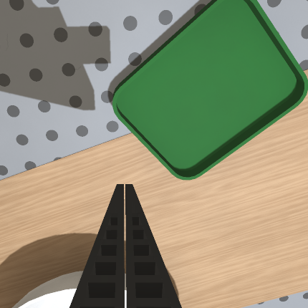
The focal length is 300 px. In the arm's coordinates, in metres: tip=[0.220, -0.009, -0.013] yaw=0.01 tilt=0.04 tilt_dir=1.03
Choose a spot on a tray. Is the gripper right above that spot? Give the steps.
Tray: pixel (211, 87)
Spot straight below the gripper: (121, 130)
Gap right in the picture ~ 0.060 m
Gap up in the picture ~ 0.031 m
Picture right, in the arm's axes = (cos(yaw), sin(yaw)) = (cos(0.01), sin(0.01)) = (1.000, 0.010)
Picture up, in the arm's axes = (-sin(yaw), cos(yaw)) = (-0.010, 1.000)
Move = gap right * picture right + gap up * picture up = 0.060 * (1.000, 0.010) + 0.031 * (-0.010, 1.000) = (0.060, 0.032) m
New position = tip + move = (0.220, -0.009) + (0.060, 0.032) = (0.280, 0.023) m
Distance to move = sqrt(0.060**2 + 0.032**2) = 0.068 m
Lined up (within 0.02 m)? 0.068 >= 0.02, so no
